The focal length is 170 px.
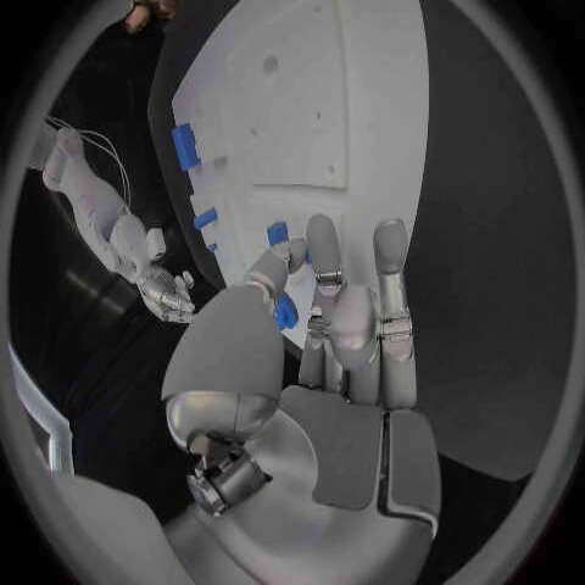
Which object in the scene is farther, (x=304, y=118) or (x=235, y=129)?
(x=235, y=129)

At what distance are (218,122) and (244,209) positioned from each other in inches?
3.81

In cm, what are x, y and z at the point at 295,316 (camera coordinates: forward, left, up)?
(23.4, 0.1, -2.7)

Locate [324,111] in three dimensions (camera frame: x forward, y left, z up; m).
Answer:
(0.088, -0.020, 0.102)

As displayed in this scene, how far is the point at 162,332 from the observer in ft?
2.290

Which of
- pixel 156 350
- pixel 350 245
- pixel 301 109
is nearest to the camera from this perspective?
pixel 301 109

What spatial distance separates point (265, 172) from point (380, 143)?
4.26 inches

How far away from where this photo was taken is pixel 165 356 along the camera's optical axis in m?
0.645

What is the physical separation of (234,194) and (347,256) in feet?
0.522

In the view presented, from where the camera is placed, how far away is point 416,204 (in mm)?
88

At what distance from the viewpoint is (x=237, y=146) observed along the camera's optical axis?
0.150 metres

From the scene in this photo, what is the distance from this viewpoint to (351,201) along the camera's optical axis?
0.382 ft

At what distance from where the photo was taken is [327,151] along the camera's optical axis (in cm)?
10.3

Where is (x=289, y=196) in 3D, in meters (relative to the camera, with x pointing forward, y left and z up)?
(0.148, 0.006, 0.073)

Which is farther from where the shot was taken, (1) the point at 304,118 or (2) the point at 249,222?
(2) the point at 249,222

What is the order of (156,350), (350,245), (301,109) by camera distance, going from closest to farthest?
(301,109) < (350,245) < (156,350)

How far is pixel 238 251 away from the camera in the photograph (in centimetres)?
25.7

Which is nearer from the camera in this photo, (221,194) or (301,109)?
(301,109)

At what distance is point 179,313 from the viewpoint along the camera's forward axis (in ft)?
1.059

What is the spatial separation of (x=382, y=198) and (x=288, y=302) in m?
0.160

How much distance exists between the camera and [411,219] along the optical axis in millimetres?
95

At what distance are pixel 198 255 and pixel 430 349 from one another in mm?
578

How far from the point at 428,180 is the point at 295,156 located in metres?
0.101
